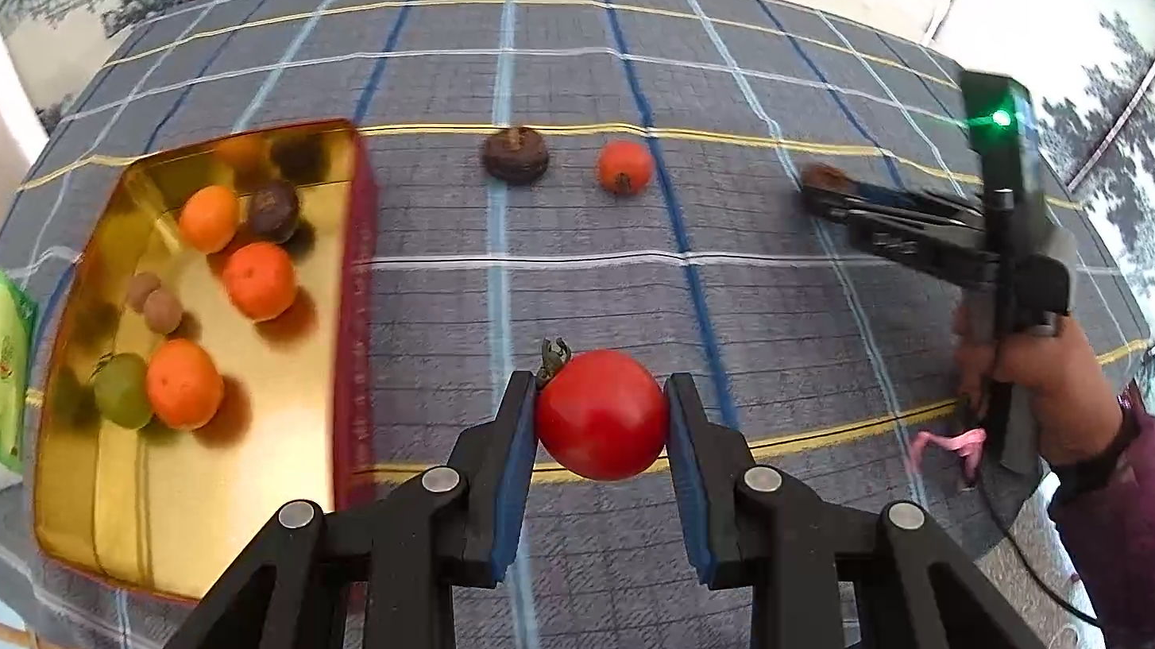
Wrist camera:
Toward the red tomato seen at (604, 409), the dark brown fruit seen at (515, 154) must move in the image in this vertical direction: down.
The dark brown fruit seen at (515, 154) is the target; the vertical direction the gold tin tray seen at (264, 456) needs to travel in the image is up.
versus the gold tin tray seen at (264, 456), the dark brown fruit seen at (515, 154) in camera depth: farther
